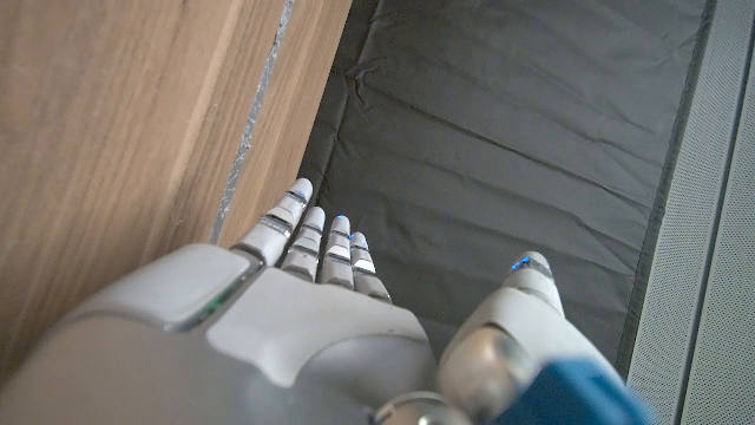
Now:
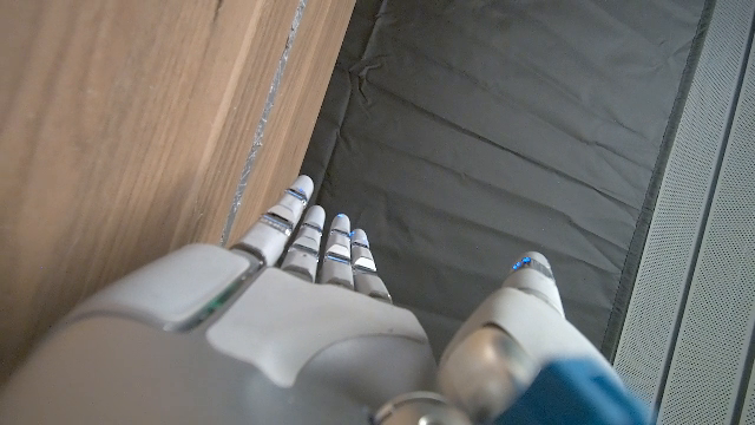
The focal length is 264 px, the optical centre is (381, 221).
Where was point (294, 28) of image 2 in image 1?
[282, 25]
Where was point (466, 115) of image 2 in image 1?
[466, 115]
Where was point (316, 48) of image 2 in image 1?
[309, 49]
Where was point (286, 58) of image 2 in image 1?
[274, 56]
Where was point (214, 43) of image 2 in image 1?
[185, 28]
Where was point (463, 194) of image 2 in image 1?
[465, 196]
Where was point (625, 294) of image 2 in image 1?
[641, 297]
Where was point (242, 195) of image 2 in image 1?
[230, 200]
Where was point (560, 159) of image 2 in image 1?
[566, 158]
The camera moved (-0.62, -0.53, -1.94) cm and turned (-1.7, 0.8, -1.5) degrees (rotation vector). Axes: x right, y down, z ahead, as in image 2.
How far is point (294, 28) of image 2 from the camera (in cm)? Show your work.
Match in image 1: (282, 25)
Lens distortion: small, but non-square pixels can throw off triangulation
Depth by eye ≈ 28.1 cm
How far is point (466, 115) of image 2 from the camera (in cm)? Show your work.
Match in image 1: (466, 115)
Lens distortion: small, but non-square pixels can throw off triangulation
Depth by eye ≈ 58.5 cm
